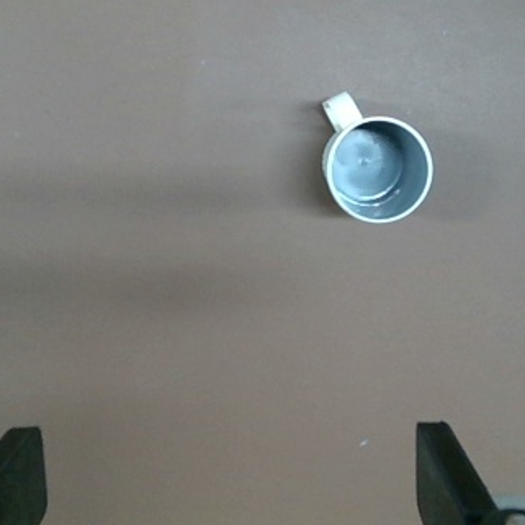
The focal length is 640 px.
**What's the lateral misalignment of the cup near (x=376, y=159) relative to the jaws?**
10.8 cm to the right

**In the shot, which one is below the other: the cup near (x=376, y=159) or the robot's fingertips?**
The robot's fingertips

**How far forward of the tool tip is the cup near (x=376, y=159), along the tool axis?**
41.7 cm

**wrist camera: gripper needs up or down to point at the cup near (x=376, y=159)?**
Up

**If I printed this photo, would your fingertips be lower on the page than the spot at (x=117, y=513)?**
No

